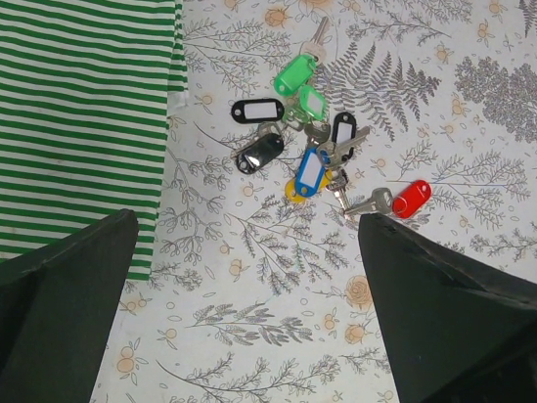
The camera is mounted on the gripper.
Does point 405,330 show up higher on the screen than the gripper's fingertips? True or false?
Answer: false
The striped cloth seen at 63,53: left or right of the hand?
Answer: left
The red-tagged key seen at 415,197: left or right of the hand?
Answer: right
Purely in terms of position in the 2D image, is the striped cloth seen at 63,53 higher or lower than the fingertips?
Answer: higher
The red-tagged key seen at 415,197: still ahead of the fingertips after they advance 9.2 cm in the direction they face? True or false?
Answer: true
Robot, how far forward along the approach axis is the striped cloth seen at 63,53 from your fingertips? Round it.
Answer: approximately 8 in
